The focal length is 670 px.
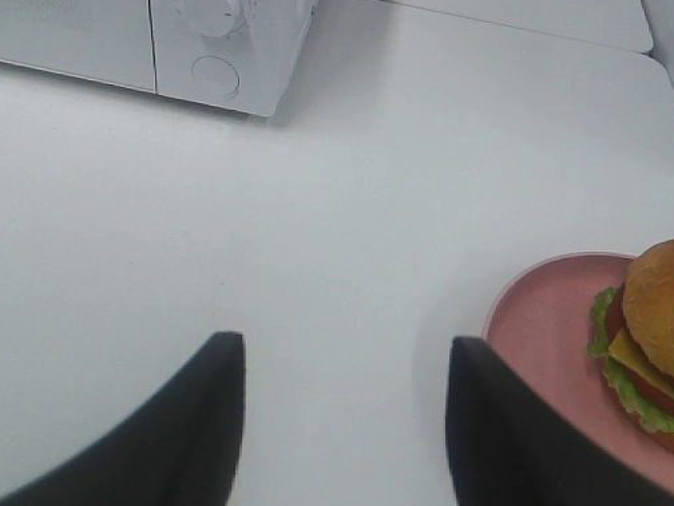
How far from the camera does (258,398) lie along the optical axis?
38.6 centimetres

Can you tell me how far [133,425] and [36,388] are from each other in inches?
12.67

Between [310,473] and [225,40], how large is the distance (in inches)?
11.49

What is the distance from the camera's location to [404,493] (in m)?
0.360

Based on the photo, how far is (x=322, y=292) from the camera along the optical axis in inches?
17.09

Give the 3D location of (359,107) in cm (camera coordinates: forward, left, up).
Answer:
(55.2, -1.8, 12.1)

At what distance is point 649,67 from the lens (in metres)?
0.619

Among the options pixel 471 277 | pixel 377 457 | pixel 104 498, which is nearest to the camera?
pixel 104 498

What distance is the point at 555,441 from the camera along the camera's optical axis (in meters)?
0.082

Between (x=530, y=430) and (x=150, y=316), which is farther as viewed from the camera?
(x=150, y=316)

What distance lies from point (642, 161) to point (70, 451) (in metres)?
0.458

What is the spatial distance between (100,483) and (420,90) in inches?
20.85

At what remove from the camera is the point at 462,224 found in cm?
47.9

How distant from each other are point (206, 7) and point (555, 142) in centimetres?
29.6

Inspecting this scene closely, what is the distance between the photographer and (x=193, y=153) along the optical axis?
0.506m

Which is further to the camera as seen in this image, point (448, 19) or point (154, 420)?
point (448, 19)

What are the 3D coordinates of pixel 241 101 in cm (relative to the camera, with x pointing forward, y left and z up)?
(50.9, 7.3, 11.7)

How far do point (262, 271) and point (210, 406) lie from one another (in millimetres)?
341

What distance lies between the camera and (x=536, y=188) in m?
0.508

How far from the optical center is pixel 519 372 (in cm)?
9.8

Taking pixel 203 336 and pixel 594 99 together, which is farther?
pixel 594 99

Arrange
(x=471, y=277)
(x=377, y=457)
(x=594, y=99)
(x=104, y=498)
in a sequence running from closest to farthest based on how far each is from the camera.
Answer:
(x=104, y=498) → (x=377, y=457) → (x=471, y=277) → (x=594, y=99)

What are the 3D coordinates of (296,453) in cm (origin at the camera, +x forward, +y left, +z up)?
(36.9, 2.2, -10.7)
